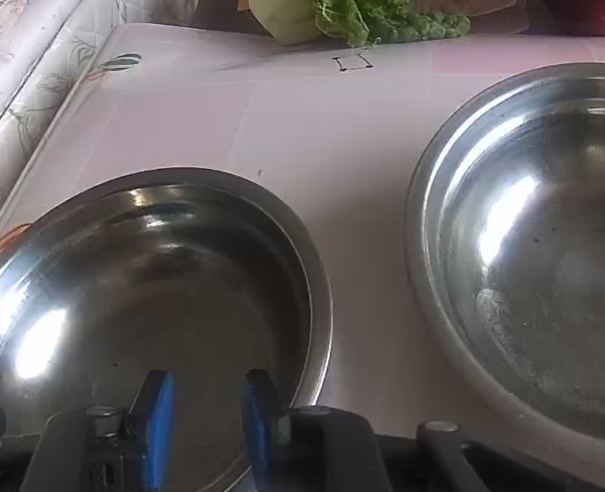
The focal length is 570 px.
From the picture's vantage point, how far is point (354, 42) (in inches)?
14.80

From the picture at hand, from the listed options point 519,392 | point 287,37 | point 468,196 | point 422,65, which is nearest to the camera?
point 519,392

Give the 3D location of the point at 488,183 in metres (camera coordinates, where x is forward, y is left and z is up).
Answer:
(0.228, -0.077, 0.025)

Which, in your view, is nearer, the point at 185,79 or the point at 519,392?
the point at 519,392

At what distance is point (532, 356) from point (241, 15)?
422mm

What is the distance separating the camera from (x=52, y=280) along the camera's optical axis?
0.218 m

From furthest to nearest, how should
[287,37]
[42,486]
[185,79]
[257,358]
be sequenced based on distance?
[287,37] > [185,79] > [257,358] > [42,486]

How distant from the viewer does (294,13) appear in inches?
16.30

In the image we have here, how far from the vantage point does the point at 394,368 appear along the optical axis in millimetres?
220

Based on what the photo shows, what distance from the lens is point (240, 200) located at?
8.17 inches

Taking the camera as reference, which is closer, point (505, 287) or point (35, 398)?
point (35, 398)

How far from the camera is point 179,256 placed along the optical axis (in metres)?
0.224

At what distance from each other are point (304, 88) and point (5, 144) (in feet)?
0.999

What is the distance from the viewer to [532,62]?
31.1cm

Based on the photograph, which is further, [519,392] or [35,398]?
[35,398]

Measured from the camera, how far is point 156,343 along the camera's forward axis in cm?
21.0

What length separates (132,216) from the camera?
0.221 m

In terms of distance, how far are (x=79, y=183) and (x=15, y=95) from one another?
0.221 metres

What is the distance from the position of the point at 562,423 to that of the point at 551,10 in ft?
1.095

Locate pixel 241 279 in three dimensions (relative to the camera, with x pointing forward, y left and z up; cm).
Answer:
(21.6, 2.3, -1.2)

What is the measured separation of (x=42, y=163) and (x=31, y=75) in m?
0.193

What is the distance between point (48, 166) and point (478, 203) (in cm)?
28.3

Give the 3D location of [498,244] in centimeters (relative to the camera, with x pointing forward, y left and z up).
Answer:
(23.2, -8.2, 0.1)
